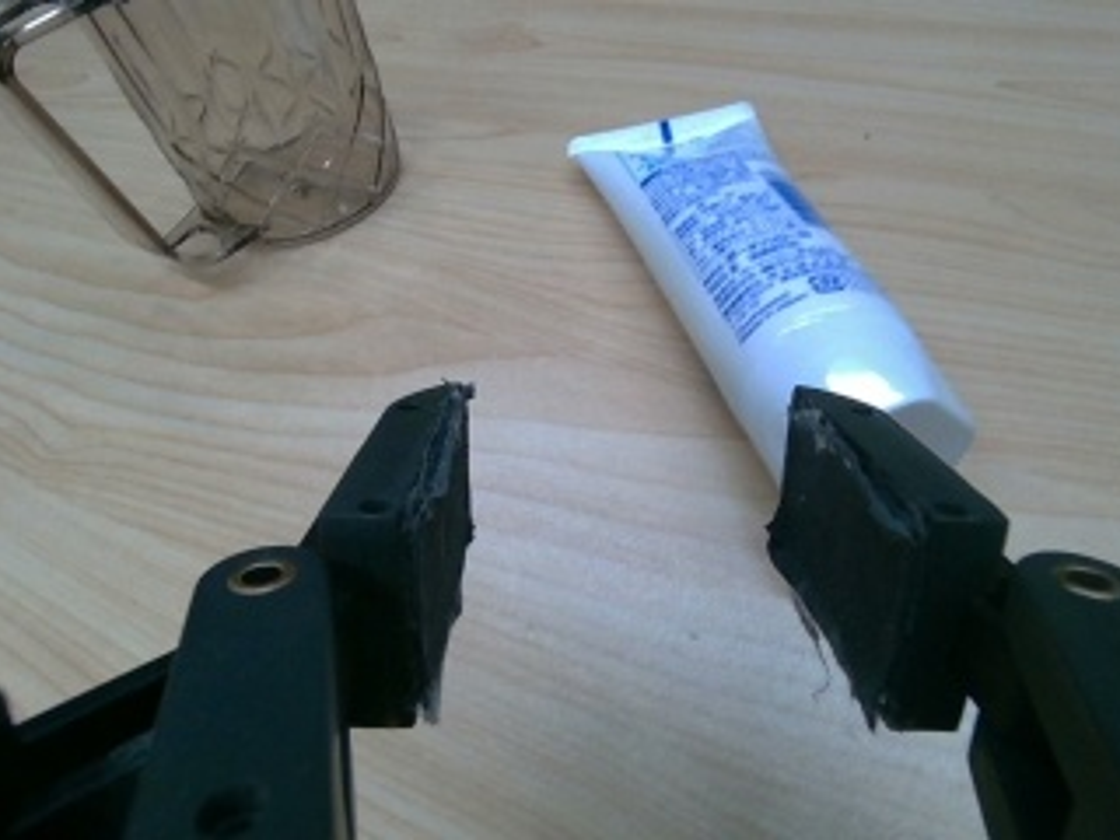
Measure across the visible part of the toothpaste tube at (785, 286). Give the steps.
Actual size ≈ 3.8 cm
Edge pixels: (695, 344), (846, 249)
Size in the image = √((846 - 695)² + (344 - 249)²) = 178 px
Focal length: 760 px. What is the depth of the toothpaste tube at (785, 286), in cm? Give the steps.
Depth = focal length × actual size / size in the image = 760 × 3.8 / 178 = 16.2 cm
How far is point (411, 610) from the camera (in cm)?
7.4
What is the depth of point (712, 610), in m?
0.156
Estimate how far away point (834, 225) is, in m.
0.221
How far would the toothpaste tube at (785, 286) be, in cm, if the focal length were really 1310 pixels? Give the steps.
Depth = focal length × actual size / size in the image = 1310 × 3.8 / 178 = 28.0 cm
